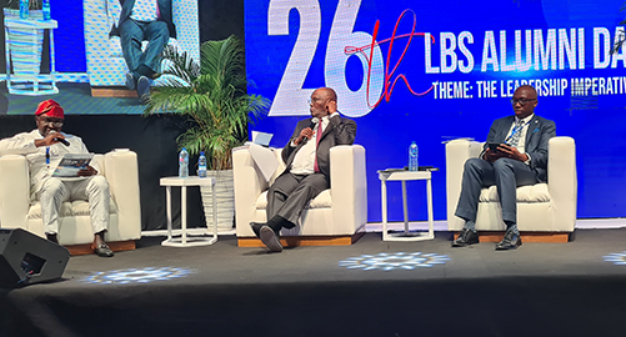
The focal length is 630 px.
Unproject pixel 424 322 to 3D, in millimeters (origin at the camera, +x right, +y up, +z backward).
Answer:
(494, -686, -2792)

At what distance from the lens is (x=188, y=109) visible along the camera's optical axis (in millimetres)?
5377

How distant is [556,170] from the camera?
162 inches

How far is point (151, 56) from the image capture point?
5.79 metres

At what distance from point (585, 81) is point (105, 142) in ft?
14.1

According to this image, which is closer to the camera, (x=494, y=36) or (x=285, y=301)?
(x=285, y=301)

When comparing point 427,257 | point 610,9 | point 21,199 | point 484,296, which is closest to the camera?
point 484,296

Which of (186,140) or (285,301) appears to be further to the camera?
(186,140)

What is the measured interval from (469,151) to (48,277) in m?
2.81

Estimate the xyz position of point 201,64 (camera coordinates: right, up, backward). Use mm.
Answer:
(-989, 928, -5639)

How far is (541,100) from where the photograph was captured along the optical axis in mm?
5571

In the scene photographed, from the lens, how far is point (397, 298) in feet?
9.33

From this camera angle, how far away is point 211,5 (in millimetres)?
5776

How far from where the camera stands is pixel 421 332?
9.10ft

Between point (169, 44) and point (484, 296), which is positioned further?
point (169, 44)

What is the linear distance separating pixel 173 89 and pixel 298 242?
1.86m

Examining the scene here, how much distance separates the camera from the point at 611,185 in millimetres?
5551

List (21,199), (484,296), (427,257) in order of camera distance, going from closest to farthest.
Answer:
(484,296), (427,257), (21,199)

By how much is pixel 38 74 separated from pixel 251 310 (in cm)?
379

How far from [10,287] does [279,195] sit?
187 cm

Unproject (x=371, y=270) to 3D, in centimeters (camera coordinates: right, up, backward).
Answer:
(30, -53, -325)

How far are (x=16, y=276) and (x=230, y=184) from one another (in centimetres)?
238

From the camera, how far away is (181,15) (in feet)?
19.0
